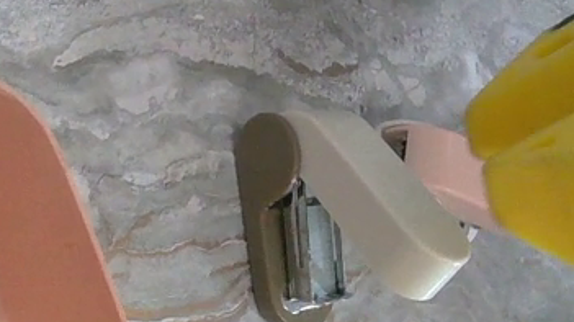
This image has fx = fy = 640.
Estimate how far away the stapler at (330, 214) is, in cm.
19.0
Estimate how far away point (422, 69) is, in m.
0.263
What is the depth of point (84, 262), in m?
0.122
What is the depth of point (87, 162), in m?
0.170
